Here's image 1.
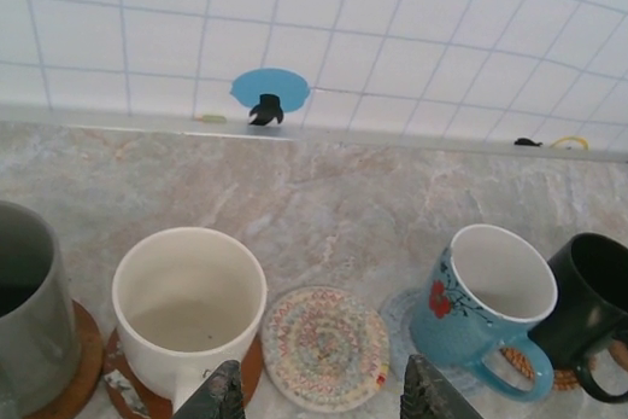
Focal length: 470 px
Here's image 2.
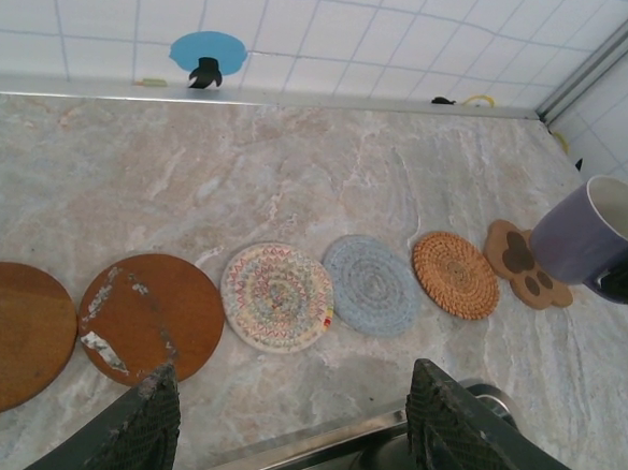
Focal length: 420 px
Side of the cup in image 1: right.
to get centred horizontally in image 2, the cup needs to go left.
